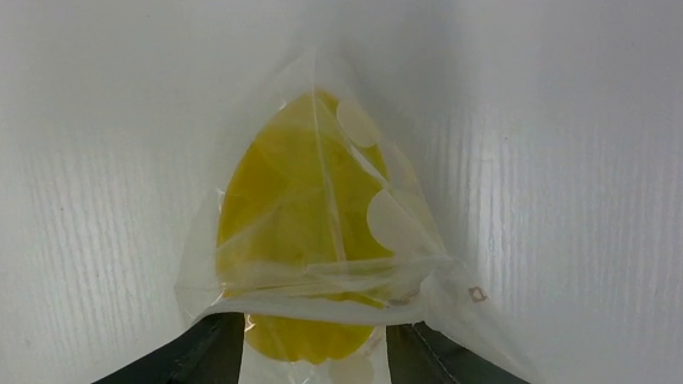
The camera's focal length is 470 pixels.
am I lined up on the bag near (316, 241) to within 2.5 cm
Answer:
yes
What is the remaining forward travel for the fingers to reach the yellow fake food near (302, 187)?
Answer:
3.5 cm ahead.
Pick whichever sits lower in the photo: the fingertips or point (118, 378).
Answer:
Point (118, 378) is lower in the photo.
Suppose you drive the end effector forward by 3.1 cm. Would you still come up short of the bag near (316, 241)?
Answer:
no
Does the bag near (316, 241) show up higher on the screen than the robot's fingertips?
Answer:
Yes.
